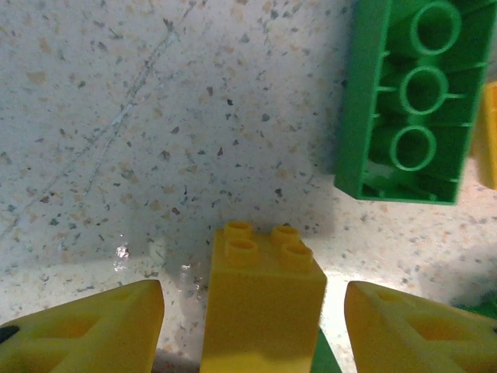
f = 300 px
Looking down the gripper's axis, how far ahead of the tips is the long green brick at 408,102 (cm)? 2.8 centimeters
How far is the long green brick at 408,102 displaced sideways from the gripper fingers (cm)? Right 4.8 centimeters
